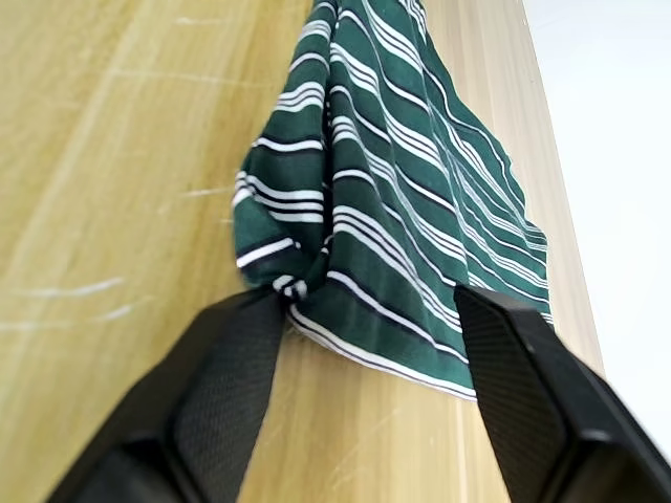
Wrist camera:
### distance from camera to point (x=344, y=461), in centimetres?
Close to 12 cm.

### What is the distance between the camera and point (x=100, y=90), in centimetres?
9 cm or so.

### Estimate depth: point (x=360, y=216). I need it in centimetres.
It's roughly 11 cm from the lens.

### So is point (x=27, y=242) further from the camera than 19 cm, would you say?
no

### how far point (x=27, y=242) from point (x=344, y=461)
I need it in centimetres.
Just about 12 cm.

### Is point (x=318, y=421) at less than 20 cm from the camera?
yes

